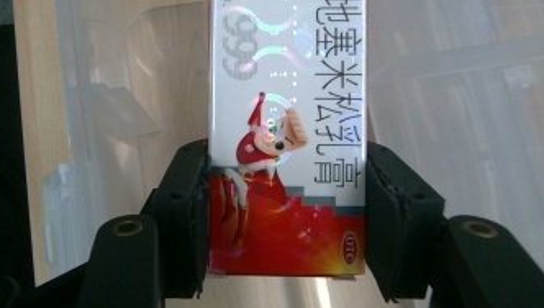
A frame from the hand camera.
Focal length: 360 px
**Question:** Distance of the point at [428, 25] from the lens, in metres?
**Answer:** 0.280 m

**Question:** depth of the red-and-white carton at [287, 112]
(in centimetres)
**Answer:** 9.2 cm

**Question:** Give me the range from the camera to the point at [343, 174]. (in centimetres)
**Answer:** 9.2 cm

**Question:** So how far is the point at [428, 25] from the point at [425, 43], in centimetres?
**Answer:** 1.6 cm

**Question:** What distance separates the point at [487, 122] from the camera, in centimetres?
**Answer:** 27.4 cm

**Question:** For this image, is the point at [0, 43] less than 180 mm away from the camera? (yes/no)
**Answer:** no

